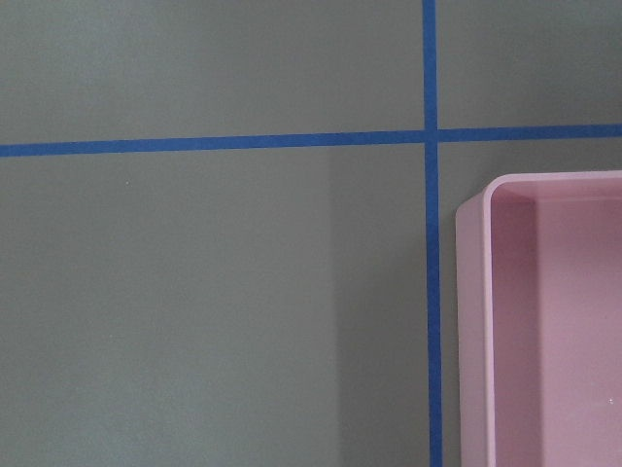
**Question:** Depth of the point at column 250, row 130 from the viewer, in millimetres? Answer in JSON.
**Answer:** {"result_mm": 367}

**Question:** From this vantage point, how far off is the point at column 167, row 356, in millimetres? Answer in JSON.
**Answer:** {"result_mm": 376}

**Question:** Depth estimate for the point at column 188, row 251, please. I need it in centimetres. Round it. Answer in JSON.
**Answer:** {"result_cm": 37}

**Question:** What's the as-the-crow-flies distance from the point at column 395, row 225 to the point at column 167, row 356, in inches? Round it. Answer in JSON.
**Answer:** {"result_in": 9}

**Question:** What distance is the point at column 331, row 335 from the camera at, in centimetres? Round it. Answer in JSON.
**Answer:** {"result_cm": 37}

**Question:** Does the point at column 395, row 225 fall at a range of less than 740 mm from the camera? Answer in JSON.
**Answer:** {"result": true}

